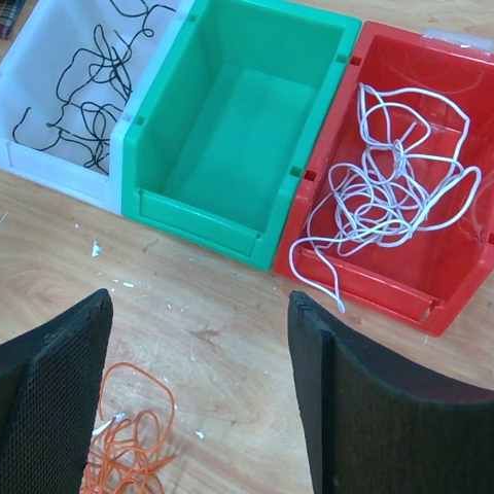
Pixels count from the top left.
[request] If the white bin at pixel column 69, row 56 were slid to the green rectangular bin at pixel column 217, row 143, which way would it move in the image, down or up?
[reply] Down.
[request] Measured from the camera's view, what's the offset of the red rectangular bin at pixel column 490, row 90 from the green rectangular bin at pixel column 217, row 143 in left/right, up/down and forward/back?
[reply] Right: 18.5 cm; up: 1.9 cm; back: 7.9 cm.
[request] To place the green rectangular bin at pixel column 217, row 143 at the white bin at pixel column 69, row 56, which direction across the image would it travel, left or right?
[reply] Left.
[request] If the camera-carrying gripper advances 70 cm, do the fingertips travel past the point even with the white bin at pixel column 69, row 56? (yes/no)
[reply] Yes.
